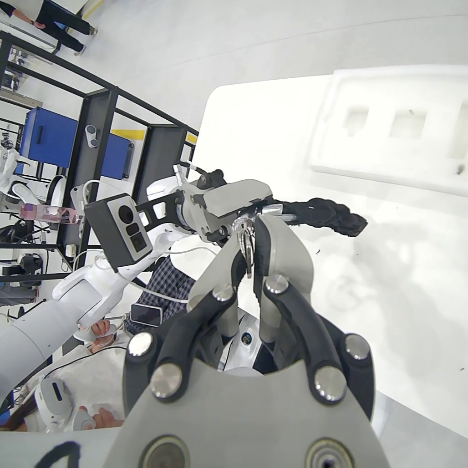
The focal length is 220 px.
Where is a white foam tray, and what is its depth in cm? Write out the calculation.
Location: (423, 73)
Edge pixels: (407, 186), (428, 65)
Apparent size = sqrt((428 - 407)^2 + (186 - 65)^2) = 123 px
Actual size: about 20.9 cm
Distance = focal length * actual size / apparent size = 220 * 20.9 / 123 = 37.4 cm
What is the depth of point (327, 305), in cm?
44.9
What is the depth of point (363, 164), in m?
0.398
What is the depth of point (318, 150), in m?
0.444
